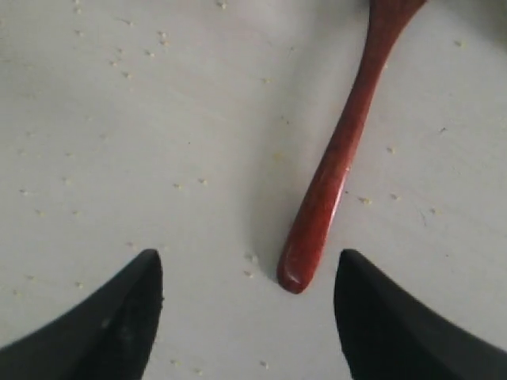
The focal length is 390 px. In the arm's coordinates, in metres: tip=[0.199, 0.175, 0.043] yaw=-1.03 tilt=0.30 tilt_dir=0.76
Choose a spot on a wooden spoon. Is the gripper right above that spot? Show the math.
Wooden spoon: at (390, 15)
Where the gripper would land: (256, 239)
Offset right in the image ~ 0.053 m
Offset up in the image ~ 0.096 m
Image right, in the arm's axes = (cos(yaw), sin(yaw)) = (cos(-1.03), sin(-1.03)) = (0.515, -0.857)
Image up, in the arm's axes = (-sin(yaw), cos(yaw)) = (0.857, 0.515)
Move = offset right * image right + offset up * image up = 0.053 * (0.515, -0.857) + 0.096 * (0.857, 0.515) = (0.110, 0.004) m
New position = tip + move = (0.199, 0.175) + (0.110, 0.004) = (0.309, 0.179) m
Length of the move = sqrt(0.110**2 + 0.004**2) = 0.110 m
Lined up (within 0.02 m)? 0.110 >= 0.02, so no
